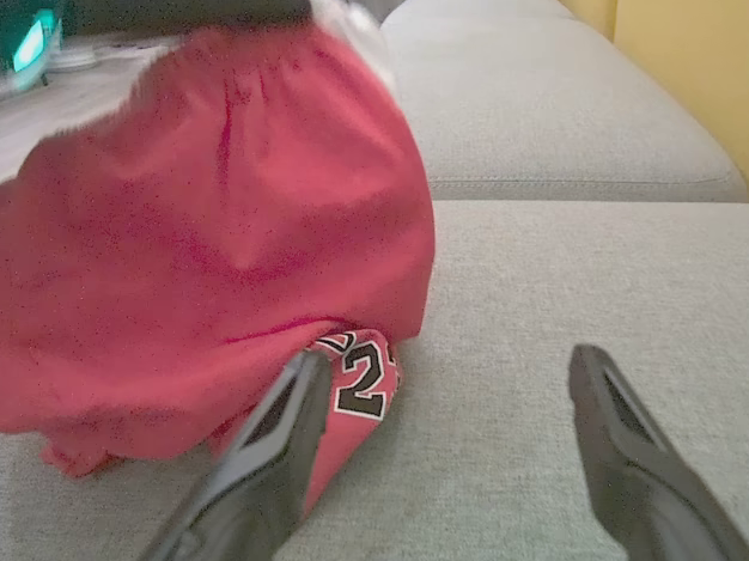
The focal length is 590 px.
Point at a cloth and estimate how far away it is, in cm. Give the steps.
Location: (178, 284)
Opposite edges: (151, 459), (208, 26)
Size in pixels = sqrt((208 - 151)^2 + (459 - 26)^2) = 437 px
Actual size: about 14.3 cm
Distance from the camera = focal length * actual size / size in pixels = 590 * 14.3 / 437 = 19.3 cm
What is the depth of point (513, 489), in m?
0.205
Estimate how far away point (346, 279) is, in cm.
20.9
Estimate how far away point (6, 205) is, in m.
0.180
